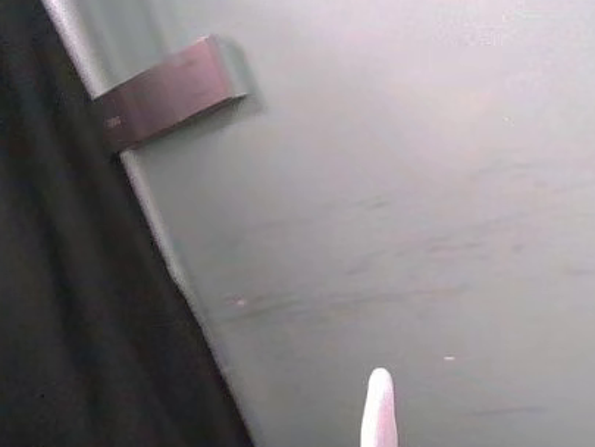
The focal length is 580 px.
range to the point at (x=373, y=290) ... 822 mm
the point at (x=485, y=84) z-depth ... 671 mm
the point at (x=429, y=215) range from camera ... 749 mm
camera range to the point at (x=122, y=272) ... 948 mm
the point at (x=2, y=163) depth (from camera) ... 880 mm
